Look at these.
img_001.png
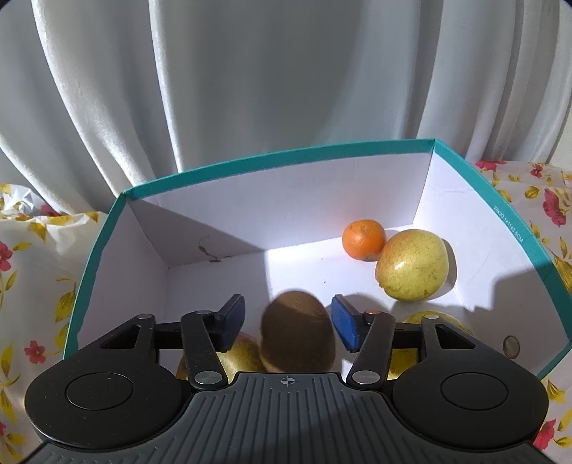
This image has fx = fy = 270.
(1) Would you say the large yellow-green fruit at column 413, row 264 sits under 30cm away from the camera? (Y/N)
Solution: Y
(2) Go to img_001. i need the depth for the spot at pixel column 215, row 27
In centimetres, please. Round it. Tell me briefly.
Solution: 19cm from the camera.
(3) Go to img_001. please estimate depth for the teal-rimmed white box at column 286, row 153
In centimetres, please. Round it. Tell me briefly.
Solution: Depth: 20cm.
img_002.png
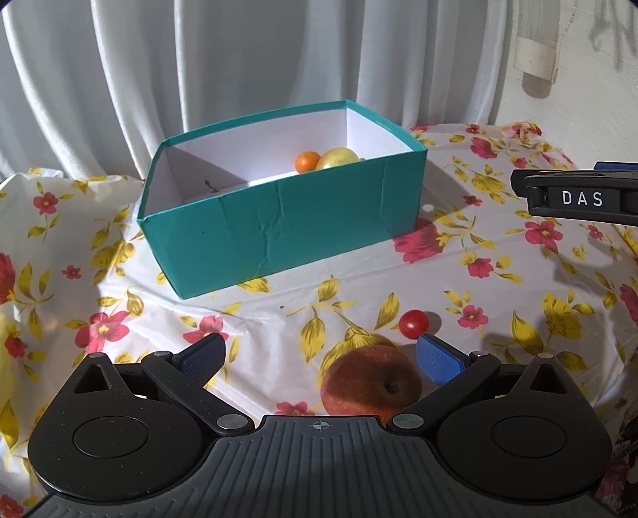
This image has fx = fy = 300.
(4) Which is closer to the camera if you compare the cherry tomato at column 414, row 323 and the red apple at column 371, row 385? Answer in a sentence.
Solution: It looks like the red apple is nearer.
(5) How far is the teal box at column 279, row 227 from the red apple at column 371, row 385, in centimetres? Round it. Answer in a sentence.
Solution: My estimate is 16cm.
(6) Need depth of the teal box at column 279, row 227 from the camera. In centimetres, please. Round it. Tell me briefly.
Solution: 27cm, roughly.
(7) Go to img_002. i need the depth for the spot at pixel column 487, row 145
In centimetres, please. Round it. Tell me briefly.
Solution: Roughly 52cm from the viewpoint.
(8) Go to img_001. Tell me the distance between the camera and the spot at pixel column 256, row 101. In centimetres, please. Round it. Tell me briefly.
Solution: Maybe 28cm.
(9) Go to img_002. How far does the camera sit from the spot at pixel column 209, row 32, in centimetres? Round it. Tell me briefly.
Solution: Looks like 34cm.
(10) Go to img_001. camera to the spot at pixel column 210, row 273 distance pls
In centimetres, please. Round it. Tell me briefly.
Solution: Looks like 26cm.
